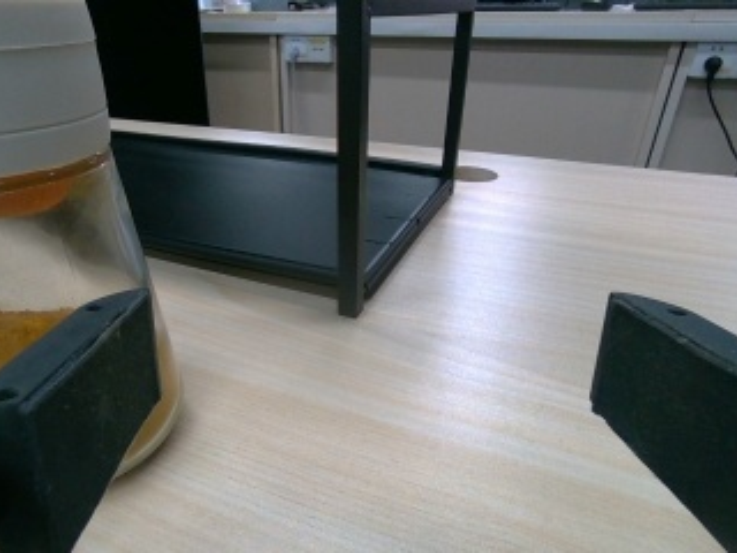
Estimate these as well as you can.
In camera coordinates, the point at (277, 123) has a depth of 1.7 m.
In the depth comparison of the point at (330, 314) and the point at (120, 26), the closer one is the point at (330, 314).
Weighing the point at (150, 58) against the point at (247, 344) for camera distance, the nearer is the point at (247, 344).
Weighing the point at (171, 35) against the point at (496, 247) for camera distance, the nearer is the point at (496, 247).
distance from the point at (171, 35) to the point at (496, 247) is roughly 1.5 m
